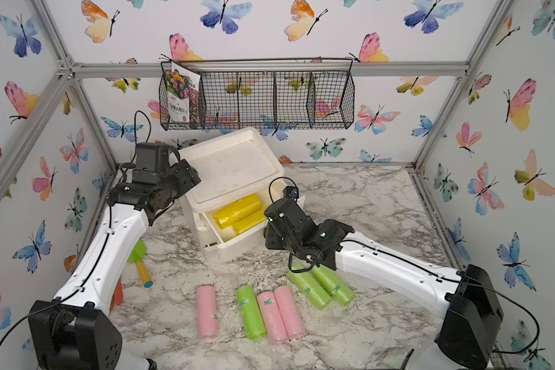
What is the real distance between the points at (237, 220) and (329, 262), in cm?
32.8
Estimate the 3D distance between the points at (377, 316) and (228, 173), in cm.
56.5
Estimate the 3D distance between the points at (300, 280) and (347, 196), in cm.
39.2
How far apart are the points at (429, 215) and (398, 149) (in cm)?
27.7
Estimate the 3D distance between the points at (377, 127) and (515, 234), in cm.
52.3
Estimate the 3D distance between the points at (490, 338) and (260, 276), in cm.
58.2
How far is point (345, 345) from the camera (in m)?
0.828
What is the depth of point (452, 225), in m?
1.072
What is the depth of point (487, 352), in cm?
44.6
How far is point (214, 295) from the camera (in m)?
0.887
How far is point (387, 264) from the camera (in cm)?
50.4
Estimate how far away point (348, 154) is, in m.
1.242
